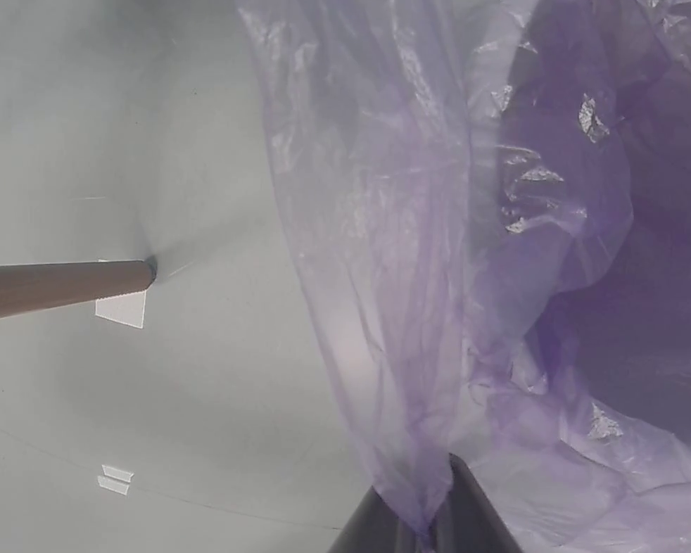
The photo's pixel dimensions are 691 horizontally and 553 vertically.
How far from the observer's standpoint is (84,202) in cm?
31.8

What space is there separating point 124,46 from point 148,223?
17.4 centimetres

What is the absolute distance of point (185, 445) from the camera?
1.149 feet

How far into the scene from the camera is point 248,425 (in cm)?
34.7

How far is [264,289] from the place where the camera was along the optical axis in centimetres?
32.8

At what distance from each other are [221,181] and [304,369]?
18.4cm

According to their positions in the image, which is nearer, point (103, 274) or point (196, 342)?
point (103, 274)

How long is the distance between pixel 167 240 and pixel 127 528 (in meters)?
0.357

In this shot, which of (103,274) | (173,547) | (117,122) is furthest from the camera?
(173,547)

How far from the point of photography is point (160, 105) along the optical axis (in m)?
0.305

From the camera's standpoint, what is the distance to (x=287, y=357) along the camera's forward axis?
1.104 ft

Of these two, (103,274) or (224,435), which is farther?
(224,435)

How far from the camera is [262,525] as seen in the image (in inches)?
14.36

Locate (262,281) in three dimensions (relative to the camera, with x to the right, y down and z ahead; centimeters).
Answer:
(-7.4, 0.5, 32.7)

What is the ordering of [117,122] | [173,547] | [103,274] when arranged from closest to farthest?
[103,274], [117,122], [173,547]

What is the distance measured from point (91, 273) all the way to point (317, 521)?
1.086 ft

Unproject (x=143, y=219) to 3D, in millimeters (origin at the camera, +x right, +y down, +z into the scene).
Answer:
(-186, -50, 320)

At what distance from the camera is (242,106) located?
0.305m

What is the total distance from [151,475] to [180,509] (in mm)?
50

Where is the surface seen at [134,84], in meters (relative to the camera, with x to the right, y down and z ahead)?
(-0.205, -0.176, 0.302)

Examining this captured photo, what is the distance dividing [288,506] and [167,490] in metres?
0.135

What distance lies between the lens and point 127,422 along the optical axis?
0.347 metres
